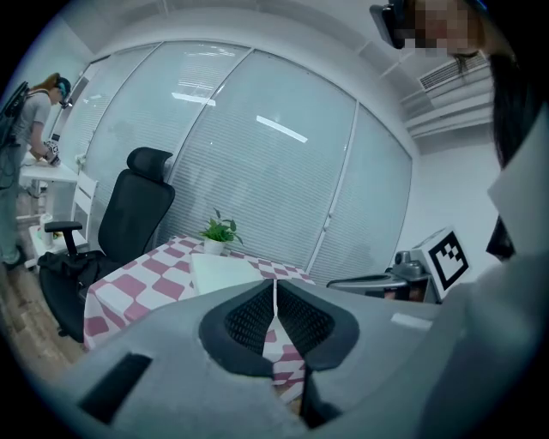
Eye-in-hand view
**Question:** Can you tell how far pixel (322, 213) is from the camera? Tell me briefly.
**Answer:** That's 0.898 m.

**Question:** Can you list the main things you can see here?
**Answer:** Two people, office chair, potted plant, checkered tablecloth, window blinds, black-and-white marker, gripper

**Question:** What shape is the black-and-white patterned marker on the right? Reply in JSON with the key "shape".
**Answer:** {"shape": "square"}

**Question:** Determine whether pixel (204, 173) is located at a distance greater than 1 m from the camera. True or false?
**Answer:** false

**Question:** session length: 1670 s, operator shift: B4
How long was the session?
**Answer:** The session lasted 1670 s.

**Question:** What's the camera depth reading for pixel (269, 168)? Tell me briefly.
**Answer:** It's about 0.790 m away.

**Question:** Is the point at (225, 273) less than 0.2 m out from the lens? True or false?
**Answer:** false

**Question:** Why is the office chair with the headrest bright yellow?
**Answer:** The office chair isn't yellow; it's black.

